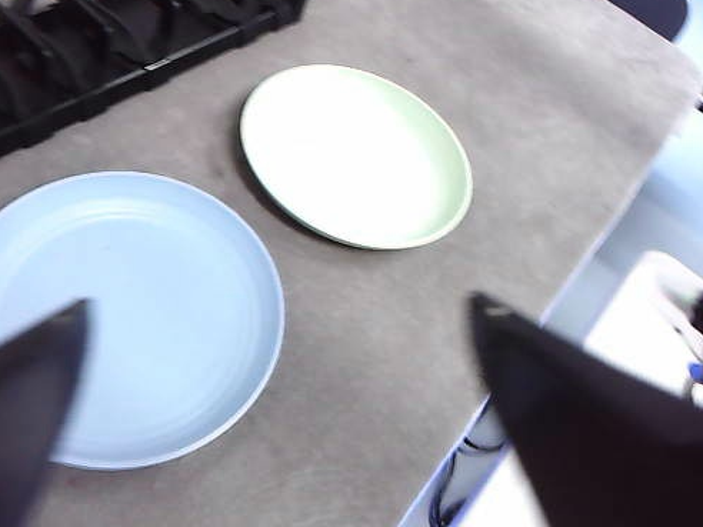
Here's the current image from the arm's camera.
tool tip to the plate at [176, 273]: 32.0 centimetres
